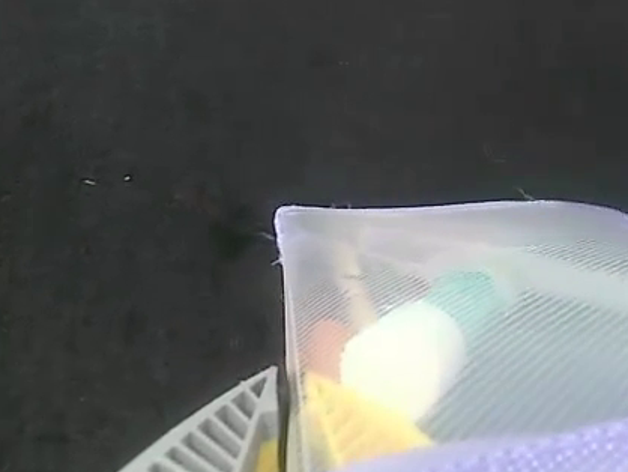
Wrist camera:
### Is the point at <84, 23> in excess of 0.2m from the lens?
yep

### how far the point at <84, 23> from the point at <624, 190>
0.212m

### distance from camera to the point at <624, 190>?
0.266m

